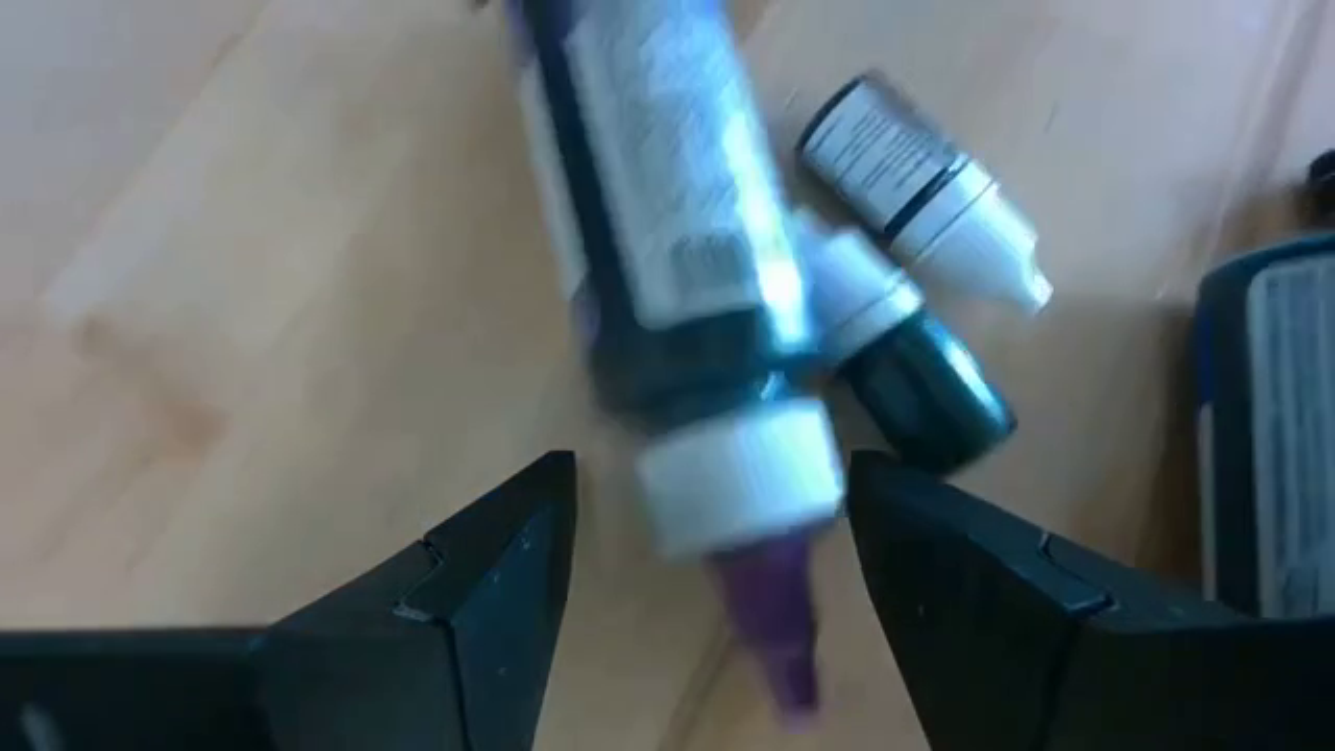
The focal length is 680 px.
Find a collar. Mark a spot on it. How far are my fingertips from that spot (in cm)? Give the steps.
Where the fingertips would meet: at (731, 492), depth ≈ 10.9 cm
Collar: at (731, 459), depth ≈ 8.2 cm
Ahead = object depth - fingertip depth = 8.2 - 10.9 = -2.7 cm
Right of the fingertips ≈ -0.3 cm
Down from the fingertips ≈ -0.8 cm
Distance = √(ahead² + right² + down²) = √((-2.7)² + (-0.3)² + (-0.8)²) = 2.8 cm
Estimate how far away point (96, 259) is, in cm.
11.6
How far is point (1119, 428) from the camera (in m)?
0.12
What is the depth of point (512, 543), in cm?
7.3
